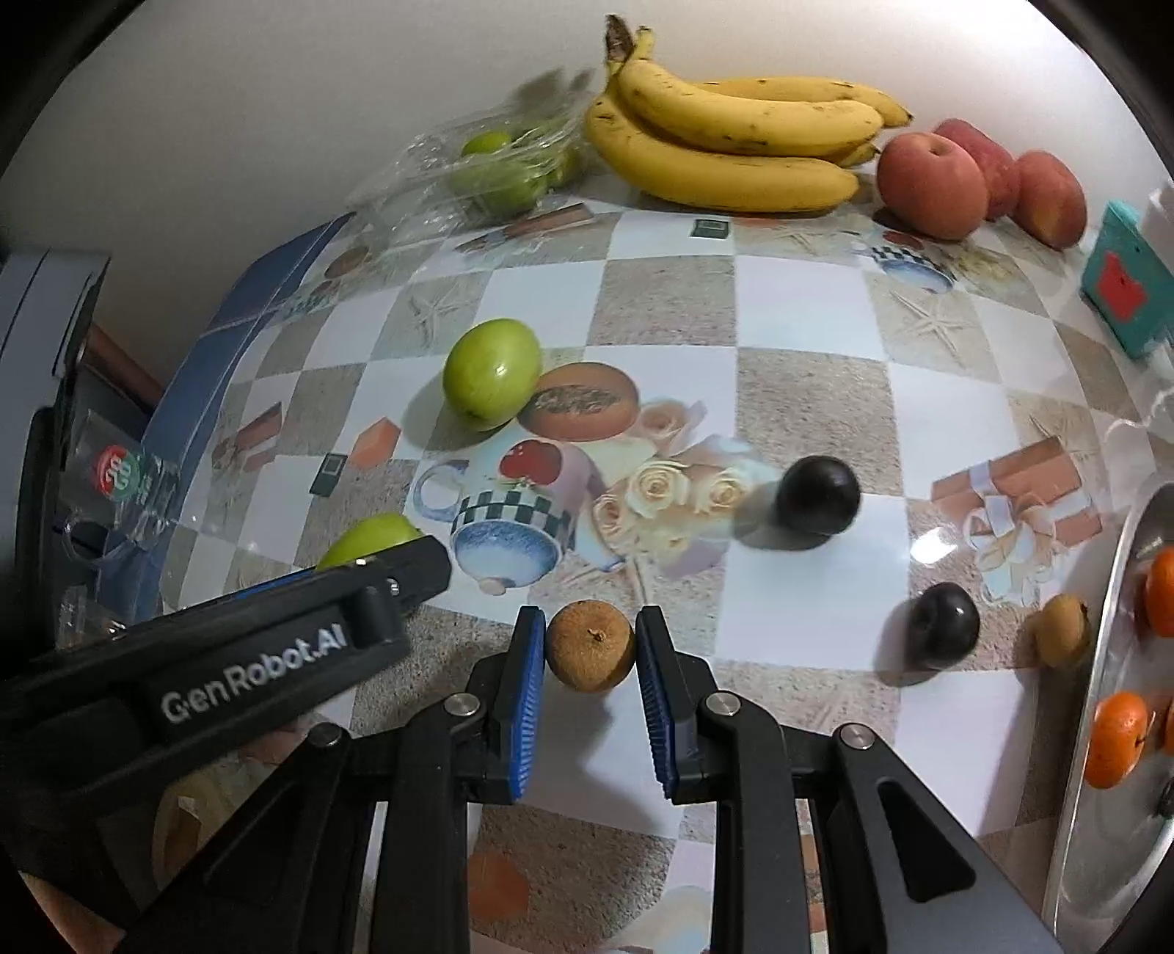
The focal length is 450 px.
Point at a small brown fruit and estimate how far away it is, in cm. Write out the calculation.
Pixel: (588, 634)
Opposite edges: (590, 600), (590, 692)
Span in pixels = 692 - 600 = 92 px
Actual span ≈ 2.5 cm
Depth = focal length * actual span / span in pixels = 450 * 2.5 / 92 = 12.2 cm
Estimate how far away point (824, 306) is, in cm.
17.0
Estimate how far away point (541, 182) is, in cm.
23.9
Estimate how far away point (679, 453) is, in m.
0.163
